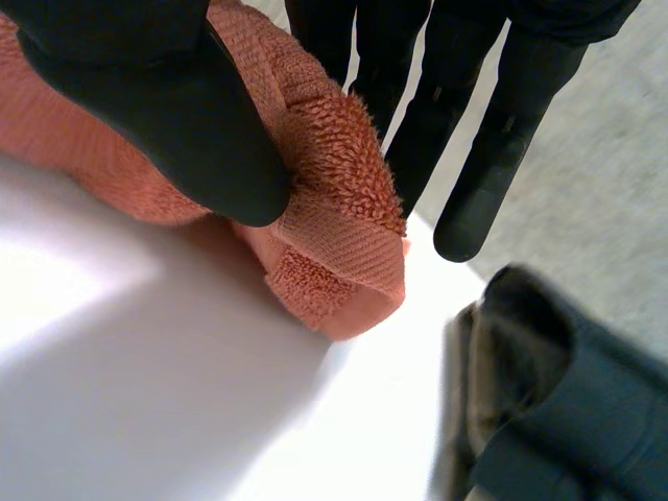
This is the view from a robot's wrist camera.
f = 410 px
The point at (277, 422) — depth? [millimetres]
187
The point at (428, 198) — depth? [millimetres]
603
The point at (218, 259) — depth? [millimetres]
231
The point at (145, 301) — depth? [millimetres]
185
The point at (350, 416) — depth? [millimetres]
218
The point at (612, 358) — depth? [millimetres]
167
